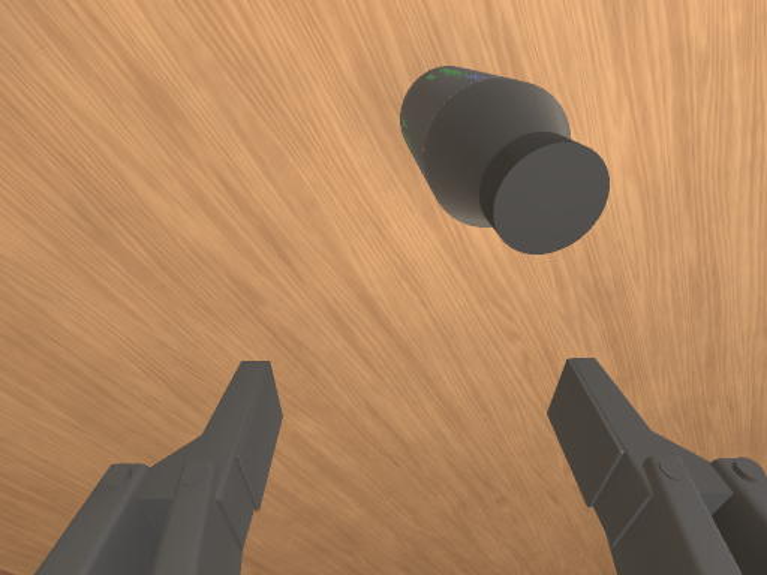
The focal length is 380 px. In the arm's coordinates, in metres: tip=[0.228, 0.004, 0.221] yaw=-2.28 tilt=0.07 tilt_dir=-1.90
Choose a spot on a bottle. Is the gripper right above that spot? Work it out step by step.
Bottle: pixel (523, 178)
Where the gripper would land: (382, 204)
Gap right in the picture ≈ 0.026 m
Gap up in the picture ≈ 0.055 m
Picture right, in the arm's axes = (cos(yaw), sin(yaw)) = (cos(-2.28), sin(-2.28)) = (-0.651, -0.759)
Picture up, in the arm's axes = (-sin(yaw), cos(yaw)) = (0.759, -0.651)
Move = gap right × picture right + gap up × picture up = 0.026 × (-0.651, -0.759) + 0.055 × (0.759, -0.651) = (0.025, -0.056) m
New position = tip + move = (0.228, 0.004) + (0.025, -0.056) = (0.253, -0.052) m
Length of the move = √(0.025² + (-0.056)²) = 0.061 m
Lined up (within 0.02 m)? 0.061 ≥ 0.02, so no
